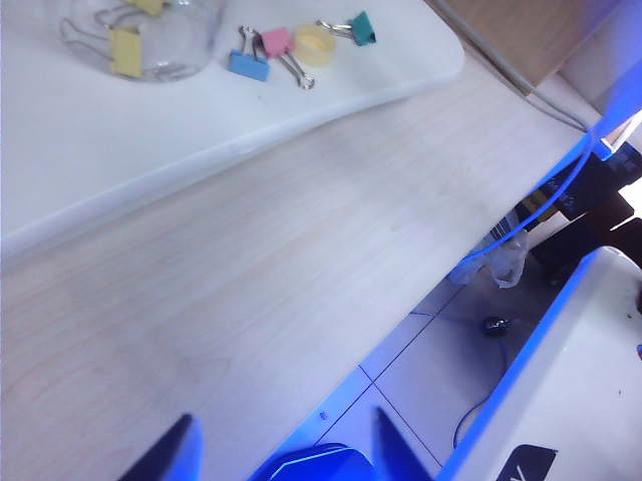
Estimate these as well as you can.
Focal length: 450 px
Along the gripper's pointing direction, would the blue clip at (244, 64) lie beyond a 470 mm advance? no
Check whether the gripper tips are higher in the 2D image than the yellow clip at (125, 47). no
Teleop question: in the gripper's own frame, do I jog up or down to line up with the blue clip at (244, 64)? up
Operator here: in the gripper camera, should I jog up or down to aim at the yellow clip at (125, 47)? up
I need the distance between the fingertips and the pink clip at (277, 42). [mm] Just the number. 293
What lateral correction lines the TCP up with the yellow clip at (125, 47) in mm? 108 to the left
